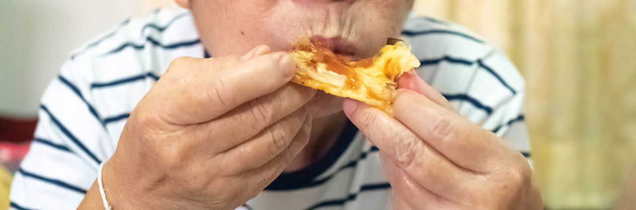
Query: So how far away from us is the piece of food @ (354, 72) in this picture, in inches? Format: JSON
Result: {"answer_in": 12.9}
